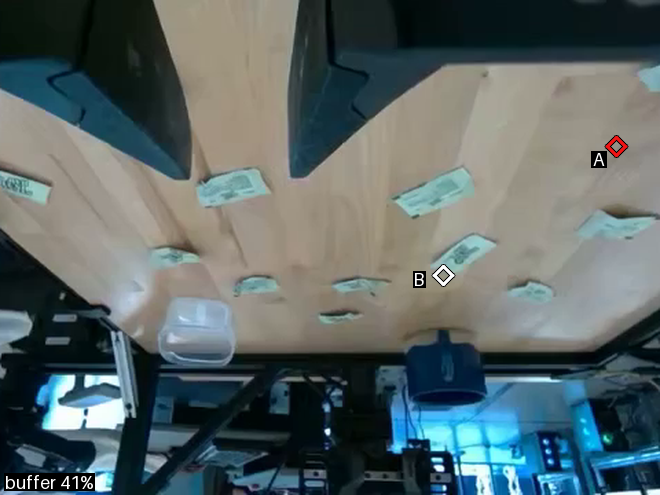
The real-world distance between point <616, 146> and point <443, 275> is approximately 21 cm.
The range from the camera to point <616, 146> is 33 cm.
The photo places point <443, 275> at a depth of 50 cm.
